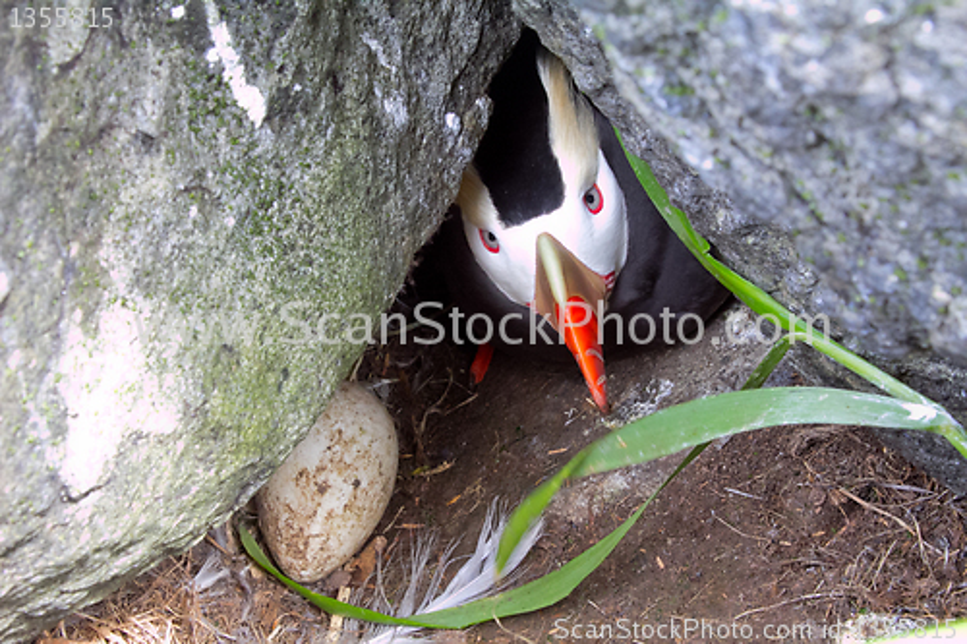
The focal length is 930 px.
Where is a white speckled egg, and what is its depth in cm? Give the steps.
Location: (331, 486)
Opposite edges: (289, 575), (374, 395)
Apparent size = sqrt((374 - 289)**2 + (575 - 395)**2) = 199 px
Physical size ~ 7.8 cm
Distance from the camera = focal length * physical size / apparent size = 930 * 7.8 / 199 = 36.5 cm
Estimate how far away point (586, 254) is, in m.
0.383
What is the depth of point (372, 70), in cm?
28.0
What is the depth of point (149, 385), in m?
0.255
